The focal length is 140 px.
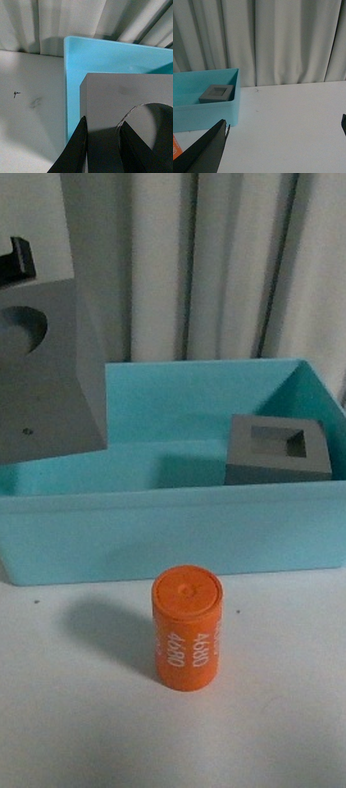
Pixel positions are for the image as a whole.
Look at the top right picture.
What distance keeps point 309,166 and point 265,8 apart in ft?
1.588

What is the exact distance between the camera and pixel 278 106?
52.9 cm

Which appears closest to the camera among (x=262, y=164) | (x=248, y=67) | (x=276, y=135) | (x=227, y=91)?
(x=262, y=164)

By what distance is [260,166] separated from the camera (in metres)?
0.339

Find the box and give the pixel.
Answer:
[195, 115]

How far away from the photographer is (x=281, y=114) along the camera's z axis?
492 millimetres

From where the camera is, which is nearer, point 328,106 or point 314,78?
point 328,106

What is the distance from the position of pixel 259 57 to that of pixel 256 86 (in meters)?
0.149

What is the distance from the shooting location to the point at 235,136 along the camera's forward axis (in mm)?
421

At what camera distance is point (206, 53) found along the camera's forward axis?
56.9 cm

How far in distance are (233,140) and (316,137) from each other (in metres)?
0.236

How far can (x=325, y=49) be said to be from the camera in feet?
1.881

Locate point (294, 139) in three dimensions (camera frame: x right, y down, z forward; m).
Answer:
(0.100, 0.150, 0.400)

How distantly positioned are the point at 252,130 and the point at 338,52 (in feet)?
1.532

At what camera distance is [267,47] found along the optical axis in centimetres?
55.4

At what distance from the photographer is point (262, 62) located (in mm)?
594

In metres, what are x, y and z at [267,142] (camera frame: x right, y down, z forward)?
(0.023, 0.156, 0.397)

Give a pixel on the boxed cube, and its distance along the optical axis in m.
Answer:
(217,93), 0.490 m

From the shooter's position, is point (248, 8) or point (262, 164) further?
point (248, 8)
